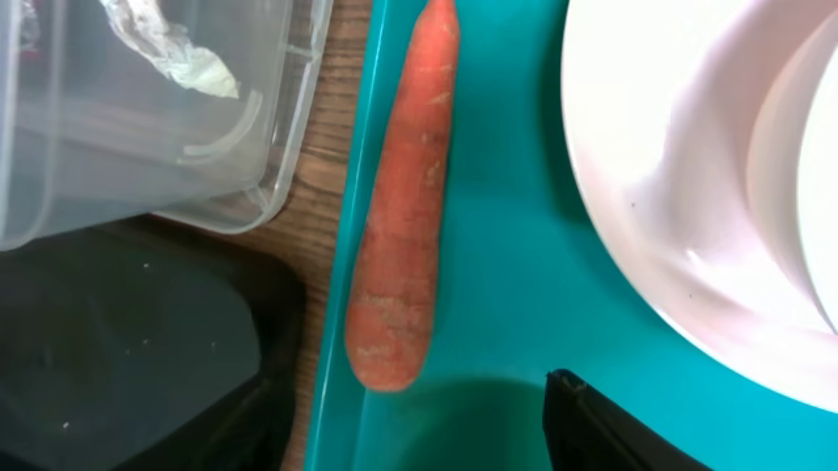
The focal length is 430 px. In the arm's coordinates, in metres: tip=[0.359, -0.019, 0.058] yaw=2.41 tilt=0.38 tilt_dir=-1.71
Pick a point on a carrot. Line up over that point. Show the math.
Carrot: pixel (394, 281)
Spot straight below the gripper: (454, 307)
Offset right in the image: about -0.015 m
Offset up in the image: about 0.015 m
Image right, in the arm's axes = (cos(yaw), sin(yaw)) = (cos(2.41), sin(2.41)) = (-0.744, 0.668)
Image up, in the arm's axes = (-sin(yaw), cos(yaw)) = (-0.668, -0.744)
Move = offset right * image right + offset up * image up = -0.015 * (-0.744, 0.668) + 0.015 * (-0.668, -0.744) = (0.001, -0.021) m
Target = tip + move = (0.359, -0.019) + (0.001, -0.021) = (0.360, -0.040) m
Distance to move = sqrt(0.001^2 + (-0.021)^2) = 0.021 m
Lined up before the move (within 0.02 m)? 0.021 >= 0.02, so no
